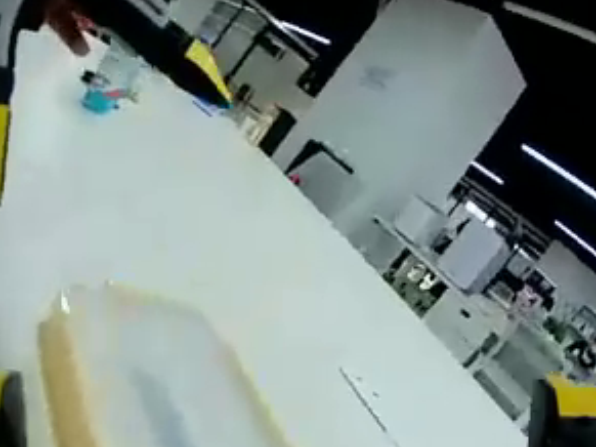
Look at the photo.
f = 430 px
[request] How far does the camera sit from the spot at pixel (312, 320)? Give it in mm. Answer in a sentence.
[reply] The estimated depth of the spot at pixel (312, 320) from the camera is 692 mm.
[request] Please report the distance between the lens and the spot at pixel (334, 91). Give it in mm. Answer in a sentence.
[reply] The distance from the camera to the spot at pixel (334, 91) is 3690 mm.
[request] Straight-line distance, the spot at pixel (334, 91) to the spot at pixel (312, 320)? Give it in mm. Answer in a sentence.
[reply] The vector from the spot at pixel (334, 91) to the spot at pixel (312, 320) has a length of 3292 mm.
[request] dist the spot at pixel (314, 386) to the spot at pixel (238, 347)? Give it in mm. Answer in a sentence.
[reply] The Euclidean distance from the spot at pixel (314, 386) to the spot at pixel (238, 347) measures 114 mm.
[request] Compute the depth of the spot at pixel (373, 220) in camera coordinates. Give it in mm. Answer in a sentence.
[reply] From the lens, the spot at pixel (373, 220) is about 3156 mm away.
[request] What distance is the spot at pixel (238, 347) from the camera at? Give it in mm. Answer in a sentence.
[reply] Looking through the camera, the spot at pixel (238, 347) is about 484 mm away.
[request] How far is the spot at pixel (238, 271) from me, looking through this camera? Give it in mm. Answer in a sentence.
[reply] In camera coordinates, the spot at pixel (238, 271) has a depth of 668 mm.
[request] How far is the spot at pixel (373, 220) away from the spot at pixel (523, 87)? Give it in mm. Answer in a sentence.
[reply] A straight line from the spot at pixel (373, 220) to the spot at pixel (523, 87) would be 2131 mm long.
